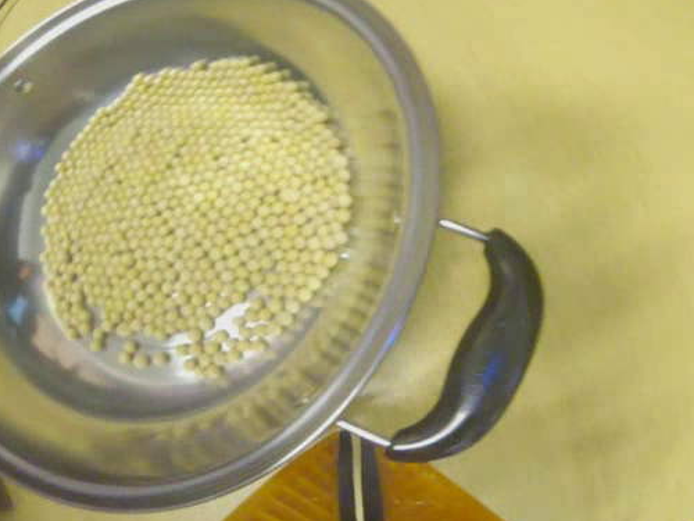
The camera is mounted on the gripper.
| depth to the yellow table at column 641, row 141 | 0.204 meters. |
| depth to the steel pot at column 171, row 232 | 0.218 meters. |
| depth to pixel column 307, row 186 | 0.213 meters. |
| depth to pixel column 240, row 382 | 0.190 meters. |
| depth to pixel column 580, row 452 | 0.166 meters. |
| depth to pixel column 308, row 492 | 0.100 meters. |
